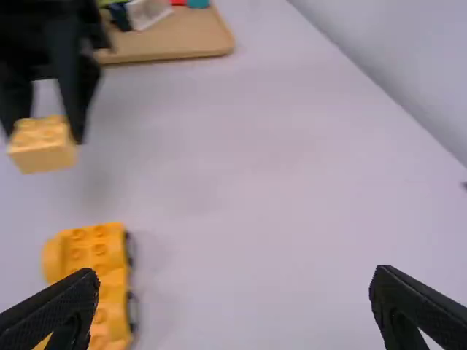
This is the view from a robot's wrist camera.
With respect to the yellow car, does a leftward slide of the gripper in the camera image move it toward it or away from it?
Toward it
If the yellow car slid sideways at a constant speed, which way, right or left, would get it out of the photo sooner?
Left
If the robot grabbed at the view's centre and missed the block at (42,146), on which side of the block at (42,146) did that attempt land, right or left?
Right
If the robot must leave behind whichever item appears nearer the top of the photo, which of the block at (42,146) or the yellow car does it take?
The yellow car
